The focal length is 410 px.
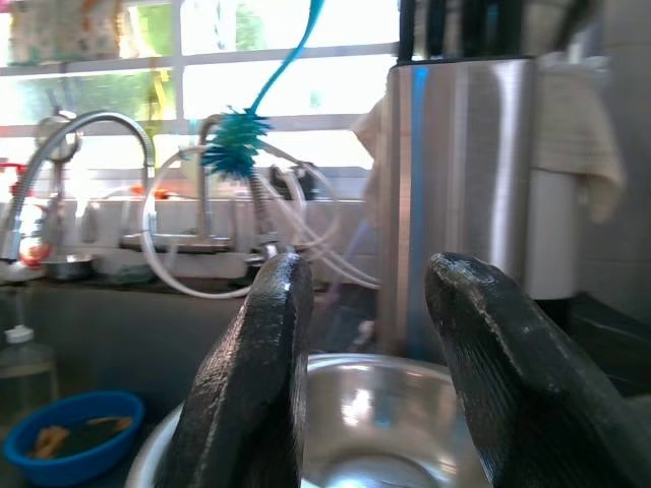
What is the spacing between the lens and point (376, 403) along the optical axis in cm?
22.8

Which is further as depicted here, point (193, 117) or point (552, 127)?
point (193, 117)

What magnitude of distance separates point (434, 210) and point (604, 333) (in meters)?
0.27

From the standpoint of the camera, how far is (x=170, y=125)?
2.188 feet

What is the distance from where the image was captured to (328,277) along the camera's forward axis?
1.785 feet

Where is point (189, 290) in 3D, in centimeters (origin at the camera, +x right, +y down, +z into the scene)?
(-19.4, 7.5, 58.1)

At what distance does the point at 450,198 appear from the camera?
0.29 meters

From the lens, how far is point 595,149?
415 millimetres

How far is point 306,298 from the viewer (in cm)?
8.5

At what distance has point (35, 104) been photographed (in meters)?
0.70

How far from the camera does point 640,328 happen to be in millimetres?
422

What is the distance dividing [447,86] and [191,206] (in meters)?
0.47

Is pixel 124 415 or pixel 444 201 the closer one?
pixel 444 201

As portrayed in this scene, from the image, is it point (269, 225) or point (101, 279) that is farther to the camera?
point (101, 279)

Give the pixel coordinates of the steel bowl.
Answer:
[371, 407]

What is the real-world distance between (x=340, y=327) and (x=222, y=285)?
256mm

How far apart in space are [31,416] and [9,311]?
16.7 cm

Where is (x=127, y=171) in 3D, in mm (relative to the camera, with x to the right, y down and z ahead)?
(-358, -122, 735)
